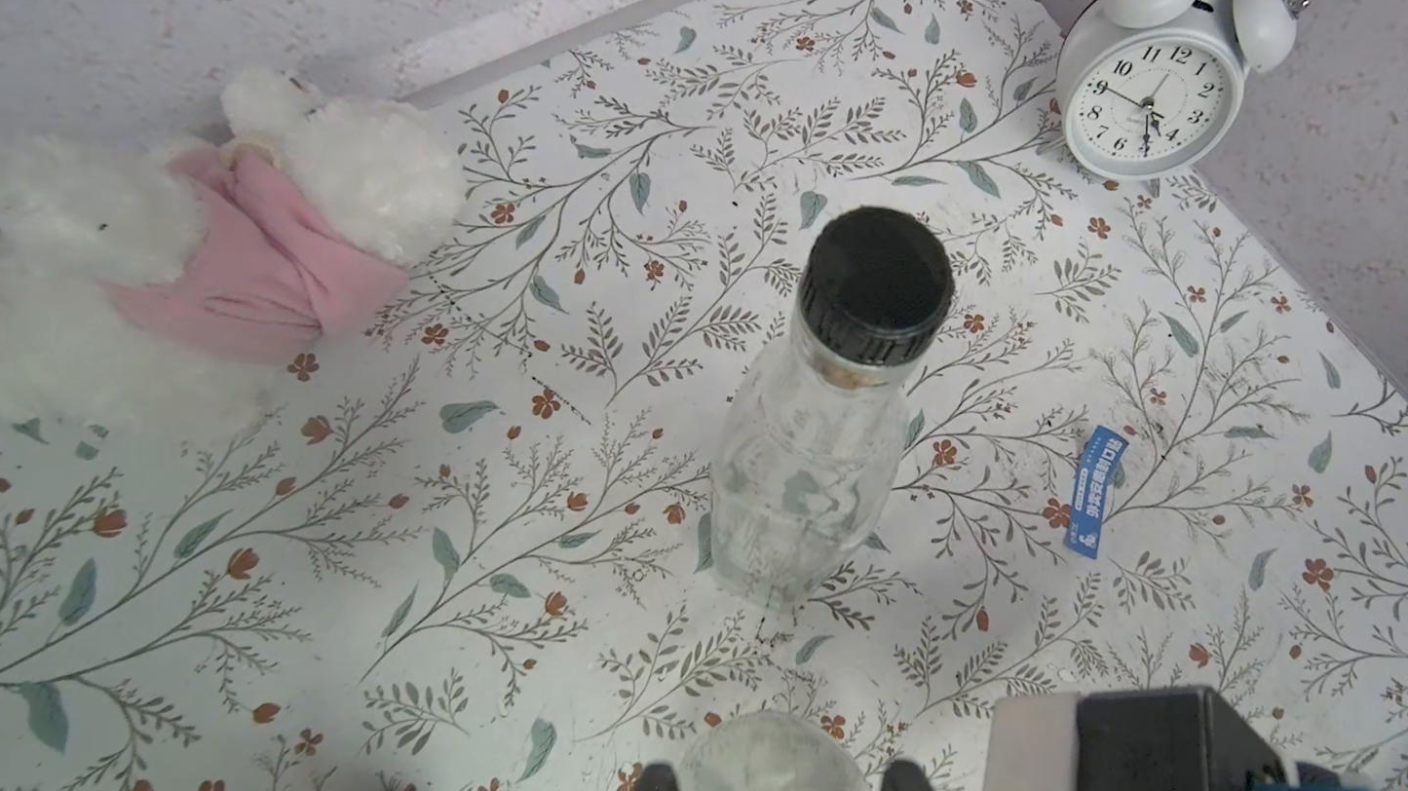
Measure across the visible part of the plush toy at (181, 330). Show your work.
True size ≈ 13.6 cm
Opposite edges: (176, 143), (184, 434)
Size in pixels = √((184 − 176)² + (434 − 143)²) = 291 px
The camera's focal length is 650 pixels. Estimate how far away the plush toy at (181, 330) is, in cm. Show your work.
Distance = focal length × true size / size in pixels = 650 × 13.6 / 291 = 30.4 cm
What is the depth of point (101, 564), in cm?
32.9
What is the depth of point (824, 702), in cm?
33.8
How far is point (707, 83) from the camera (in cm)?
45.9
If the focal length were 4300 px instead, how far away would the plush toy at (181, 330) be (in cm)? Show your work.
Distance = focal length × true size / size in pixels = 4300 × 13.6 / 291 = 201.0 cm
